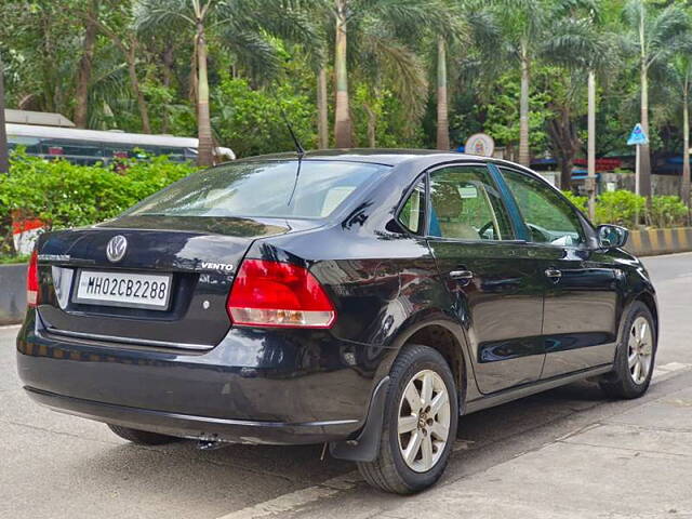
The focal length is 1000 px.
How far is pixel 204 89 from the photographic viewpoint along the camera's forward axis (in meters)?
24.4

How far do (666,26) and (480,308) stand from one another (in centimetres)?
3189

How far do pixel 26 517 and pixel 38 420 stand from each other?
5.96 ft

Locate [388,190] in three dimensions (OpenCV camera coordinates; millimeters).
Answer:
(193, -310, 4508)

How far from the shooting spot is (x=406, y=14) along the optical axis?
2375cm

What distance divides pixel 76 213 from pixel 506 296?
7.52 m

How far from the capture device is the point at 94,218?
1158cm

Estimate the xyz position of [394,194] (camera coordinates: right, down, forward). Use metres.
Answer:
(0.22, -0.30, 4.52)

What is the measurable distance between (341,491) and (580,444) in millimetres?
1472

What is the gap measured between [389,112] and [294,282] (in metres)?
41.2

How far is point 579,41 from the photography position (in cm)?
2953

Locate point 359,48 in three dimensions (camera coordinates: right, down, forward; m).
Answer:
(0.36, -5.58, 26.36)

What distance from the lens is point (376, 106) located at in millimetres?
39688

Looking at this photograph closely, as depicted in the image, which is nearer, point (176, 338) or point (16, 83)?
point (176, 338)

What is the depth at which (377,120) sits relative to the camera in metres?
43.5

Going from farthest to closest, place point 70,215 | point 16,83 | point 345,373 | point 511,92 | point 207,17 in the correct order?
point 511,92, point 16,83, point 207,17, point 70,215, point 345,373

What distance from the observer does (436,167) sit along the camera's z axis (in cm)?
491

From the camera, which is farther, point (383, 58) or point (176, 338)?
point (383, 58)

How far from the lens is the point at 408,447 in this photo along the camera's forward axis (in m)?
4.23

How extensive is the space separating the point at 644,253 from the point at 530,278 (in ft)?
64.8

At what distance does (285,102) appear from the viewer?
35562mm

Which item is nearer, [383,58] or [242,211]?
[242,211]

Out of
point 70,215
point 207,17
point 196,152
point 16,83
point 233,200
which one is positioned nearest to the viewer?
point 233,200
